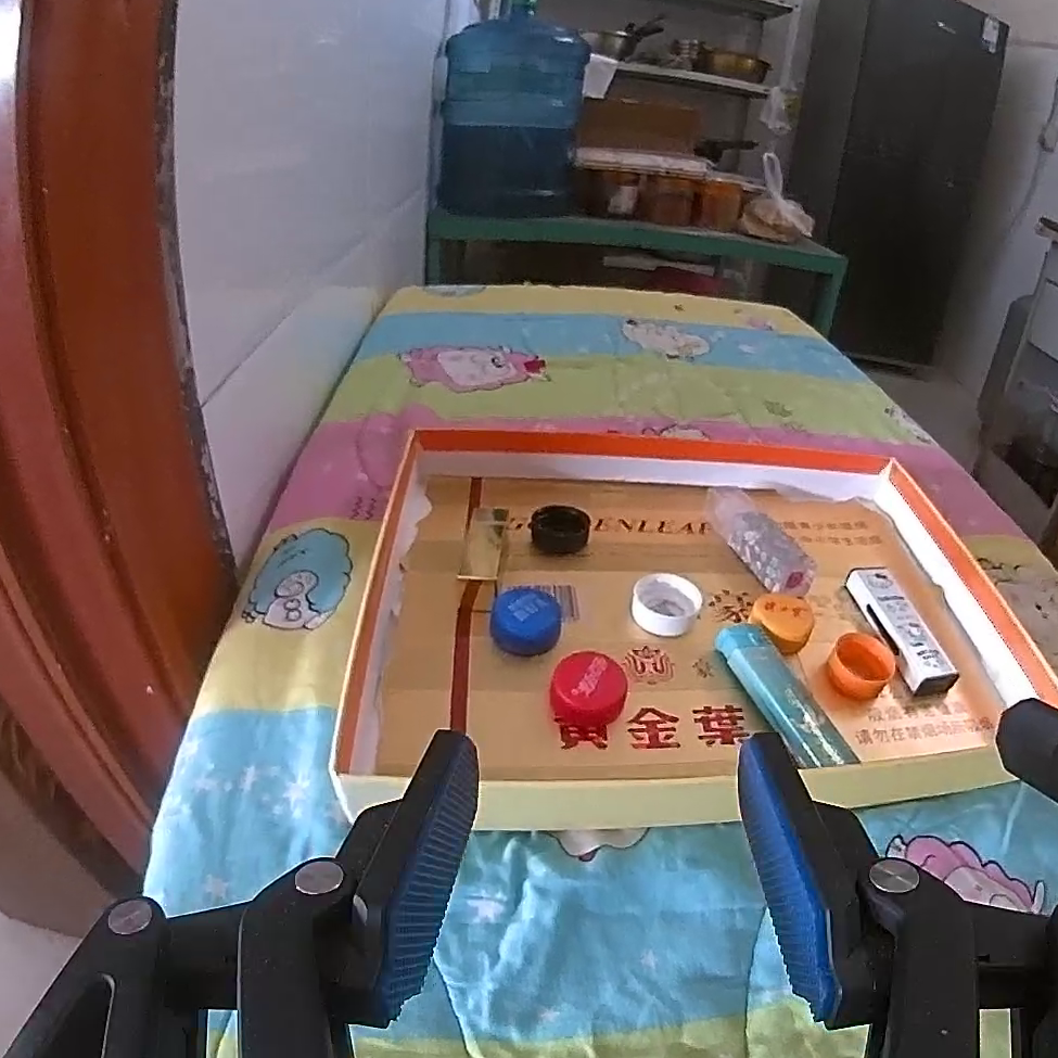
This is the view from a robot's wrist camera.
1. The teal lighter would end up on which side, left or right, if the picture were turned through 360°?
right
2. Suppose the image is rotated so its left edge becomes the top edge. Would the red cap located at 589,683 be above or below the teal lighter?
above
